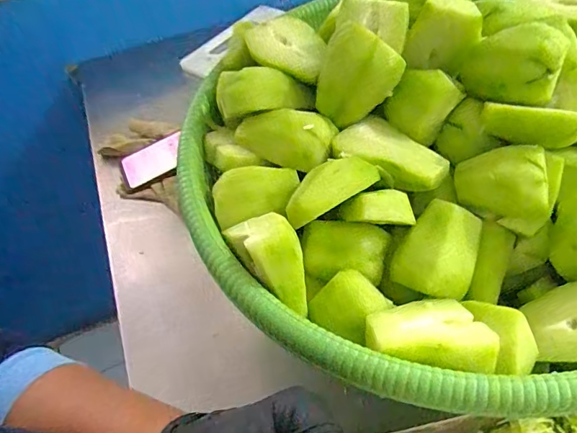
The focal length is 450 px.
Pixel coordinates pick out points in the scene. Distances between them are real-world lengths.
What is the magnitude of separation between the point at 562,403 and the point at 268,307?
18.0cm

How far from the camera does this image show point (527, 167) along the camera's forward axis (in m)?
0.31

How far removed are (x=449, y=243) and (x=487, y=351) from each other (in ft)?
0.28

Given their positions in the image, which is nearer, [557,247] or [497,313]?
[497,313]

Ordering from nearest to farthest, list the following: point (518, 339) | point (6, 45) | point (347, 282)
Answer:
point (518, 339), point (347, 282), point (6, 45)

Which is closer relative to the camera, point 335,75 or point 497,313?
point 497,313

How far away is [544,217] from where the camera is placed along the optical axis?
1.020 ft

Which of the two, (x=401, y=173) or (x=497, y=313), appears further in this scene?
(x=401, y=173)

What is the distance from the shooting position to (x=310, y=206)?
32.7 centimetres

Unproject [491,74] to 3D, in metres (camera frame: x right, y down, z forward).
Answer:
(0.167, -0.116, 0.356)

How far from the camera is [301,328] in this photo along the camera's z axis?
10.84 inches

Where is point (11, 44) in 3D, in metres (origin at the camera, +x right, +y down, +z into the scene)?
(-0.506, -0.317, 0.923)

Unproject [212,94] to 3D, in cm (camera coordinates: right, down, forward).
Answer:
(-6.7, -11.2, 43.3)

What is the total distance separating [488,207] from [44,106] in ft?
3.06

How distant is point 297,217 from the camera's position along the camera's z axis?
33.1 centimetres

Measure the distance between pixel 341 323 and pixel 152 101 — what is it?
922 mm

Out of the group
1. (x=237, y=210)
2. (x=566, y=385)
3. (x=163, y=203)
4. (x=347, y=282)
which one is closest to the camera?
(x=566, y=385)

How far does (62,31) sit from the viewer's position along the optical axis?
957 mm

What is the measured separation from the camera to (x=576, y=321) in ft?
0.94

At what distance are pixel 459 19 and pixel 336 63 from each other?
10.5 centimetres

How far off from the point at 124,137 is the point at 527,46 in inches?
24.58

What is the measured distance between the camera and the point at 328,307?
0.31 m

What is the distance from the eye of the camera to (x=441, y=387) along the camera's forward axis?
0.24 m
